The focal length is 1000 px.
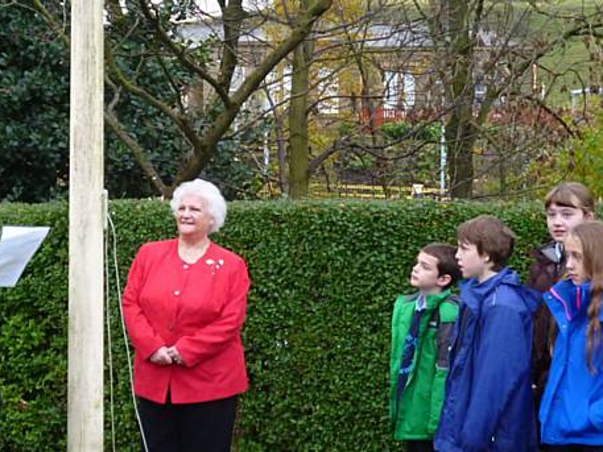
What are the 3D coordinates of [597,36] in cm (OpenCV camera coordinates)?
(279, -180, 955)

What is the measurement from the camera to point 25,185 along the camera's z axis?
967 cm

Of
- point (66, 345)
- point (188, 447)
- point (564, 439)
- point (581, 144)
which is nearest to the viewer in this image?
point (564, 439)

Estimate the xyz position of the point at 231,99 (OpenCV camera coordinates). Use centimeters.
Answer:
(-57, -103, 810)

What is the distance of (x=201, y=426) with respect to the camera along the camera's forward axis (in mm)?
5091

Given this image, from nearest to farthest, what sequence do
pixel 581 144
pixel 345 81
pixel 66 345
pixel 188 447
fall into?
pixel 188 447, pixel 66 345, pixel 581 144, pixel 345 81

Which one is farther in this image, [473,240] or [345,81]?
[345,81]

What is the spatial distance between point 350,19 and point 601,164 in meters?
4.30

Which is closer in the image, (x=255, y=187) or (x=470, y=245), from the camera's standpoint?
(x=470, y=245)

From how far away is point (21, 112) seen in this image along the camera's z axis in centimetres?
950

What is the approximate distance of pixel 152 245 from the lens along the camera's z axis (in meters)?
5.32

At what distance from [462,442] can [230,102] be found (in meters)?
4.24

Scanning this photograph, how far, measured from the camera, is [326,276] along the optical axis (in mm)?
6298

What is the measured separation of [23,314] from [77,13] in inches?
105

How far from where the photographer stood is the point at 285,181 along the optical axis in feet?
39.2

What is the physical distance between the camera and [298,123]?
34.4 feet

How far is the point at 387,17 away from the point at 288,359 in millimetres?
6032

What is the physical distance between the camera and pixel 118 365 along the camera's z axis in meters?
6.55

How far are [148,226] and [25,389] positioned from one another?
143 cm

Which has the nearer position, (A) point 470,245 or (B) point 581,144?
(A) point 470,245

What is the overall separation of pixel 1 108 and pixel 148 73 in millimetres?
1517

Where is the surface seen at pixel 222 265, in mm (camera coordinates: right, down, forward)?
(-413, 207, 5200)

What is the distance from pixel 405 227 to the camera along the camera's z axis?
617cm
